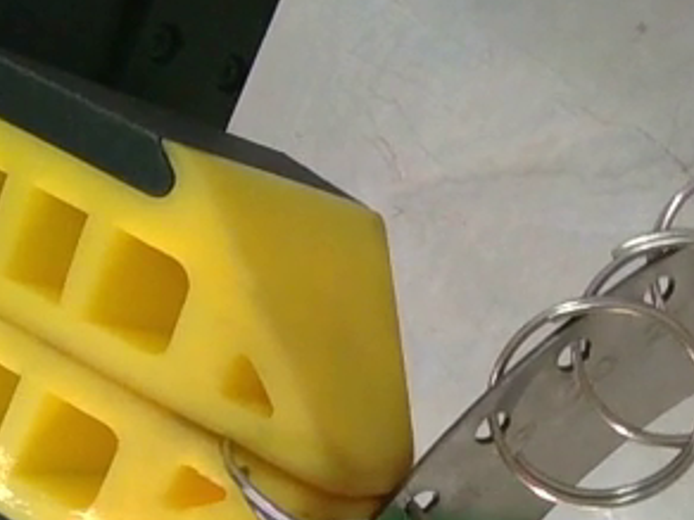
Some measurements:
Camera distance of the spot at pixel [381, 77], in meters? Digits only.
0.396
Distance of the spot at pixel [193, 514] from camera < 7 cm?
no
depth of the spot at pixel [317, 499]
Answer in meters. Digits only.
0.093
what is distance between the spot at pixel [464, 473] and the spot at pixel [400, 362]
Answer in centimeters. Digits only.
1.4
